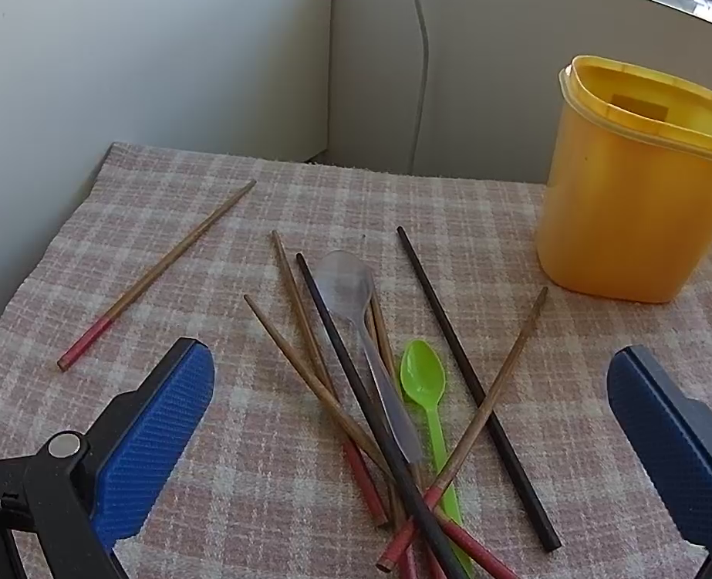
**Checking: how far is the spot at pixel (x=175, y=193) from my camera right now in cm? Just the number.**
37.2

**Distance, the spot at pixel (x=143, y=353) to the spot at pixel (x=312, y=333) in cm? Just the number.**
10.4

**Distance of the spot at pixel (x=423, y=318) from the lens in cm? Just the number.**
29.5

**So is the spot at pixel (x=598, y=211) further from the camera than 10 centimeters, would you say? True or false?**
true

**Which has the larger depth value, the spot at pixel (x=312, y=333) or the spot at pixel (x=99, y=194)?**
spot at pixel (x=99, y=194)

**Distance of the spot at pixel (x=143, y=353) from the lens in cm? Just the number.**
26.5

**Judging from the image, how far is the spot at pixel (x=122, y=380) from the spot at pixel (x=423, y=318) in cm? Just the number.**
18.7

